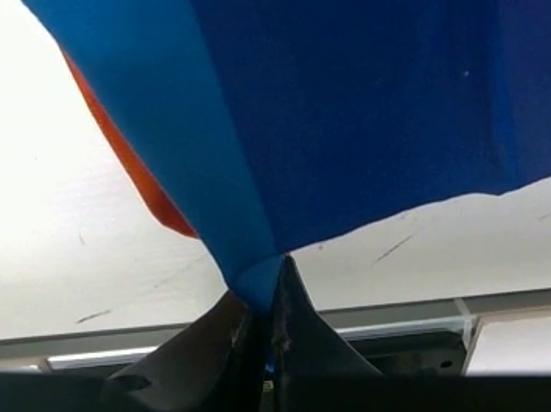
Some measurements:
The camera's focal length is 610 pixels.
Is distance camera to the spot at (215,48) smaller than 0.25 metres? yes
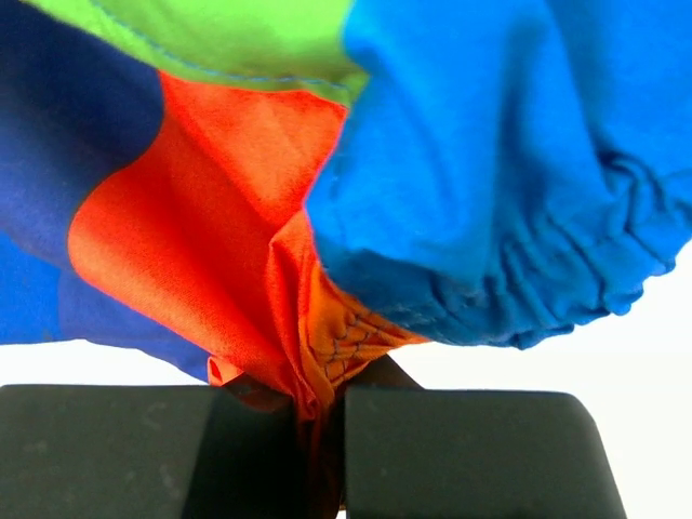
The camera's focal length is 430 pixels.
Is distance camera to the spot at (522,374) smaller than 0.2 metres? yes
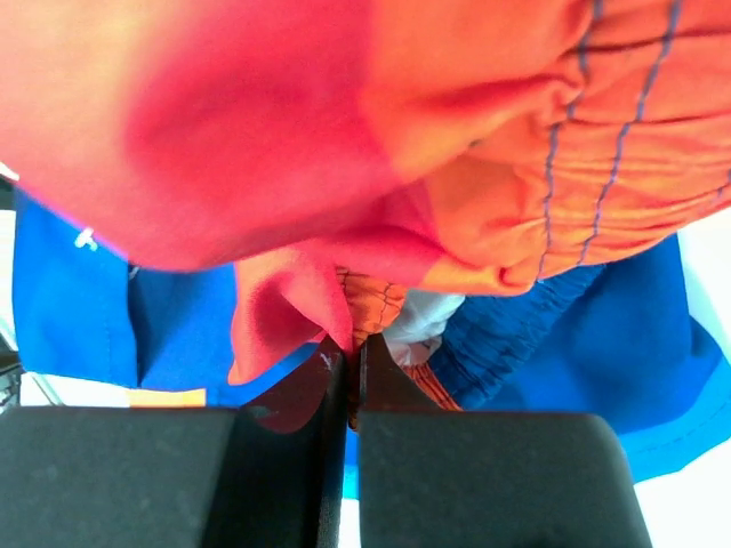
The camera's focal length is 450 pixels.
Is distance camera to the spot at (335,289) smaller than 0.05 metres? no
